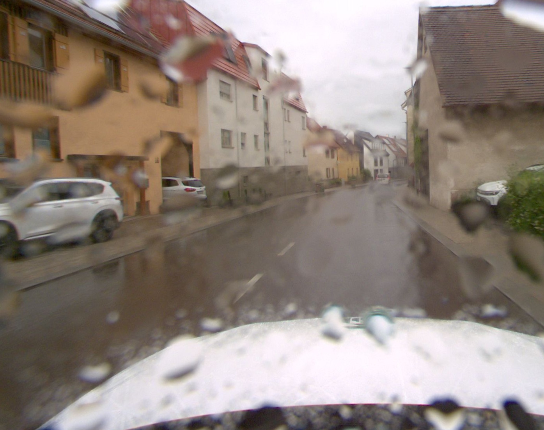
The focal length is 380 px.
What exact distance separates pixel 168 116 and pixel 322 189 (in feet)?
76.2

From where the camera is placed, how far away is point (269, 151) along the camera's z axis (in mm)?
30884

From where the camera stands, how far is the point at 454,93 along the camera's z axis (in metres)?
12.8

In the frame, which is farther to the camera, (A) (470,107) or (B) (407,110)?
(B) (407,110)

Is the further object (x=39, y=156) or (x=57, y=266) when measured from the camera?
(x=39, y=156)

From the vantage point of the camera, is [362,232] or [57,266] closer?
[57,266]

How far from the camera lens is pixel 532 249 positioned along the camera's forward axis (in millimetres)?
6331

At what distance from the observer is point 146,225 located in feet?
48.8

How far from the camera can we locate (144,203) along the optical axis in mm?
17336

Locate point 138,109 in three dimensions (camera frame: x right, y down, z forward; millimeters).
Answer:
(-5394, -4454, 17137)

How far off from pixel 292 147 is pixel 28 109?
2522 centimetres

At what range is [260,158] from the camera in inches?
1124

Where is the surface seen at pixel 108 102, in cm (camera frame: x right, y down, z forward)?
(-591, -427, 1557)

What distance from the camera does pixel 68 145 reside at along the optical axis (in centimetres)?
1404

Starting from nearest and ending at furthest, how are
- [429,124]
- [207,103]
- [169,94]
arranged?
1. [429,124]
2. [169,94]
3. [207,103]

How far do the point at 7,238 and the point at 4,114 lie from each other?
510 centimetres

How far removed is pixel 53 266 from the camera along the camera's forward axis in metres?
8.27

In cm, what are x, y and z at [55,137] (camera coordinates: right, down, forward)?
(-665, -253, 1368)

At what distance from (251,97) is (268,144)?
4.91m

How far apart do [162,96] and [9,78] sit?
7.03m

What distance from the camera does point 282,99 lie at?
1295 inches

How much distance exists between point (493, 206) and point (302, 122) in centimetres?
2995

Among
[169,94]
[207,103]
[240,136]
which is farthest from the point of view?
[240,136]
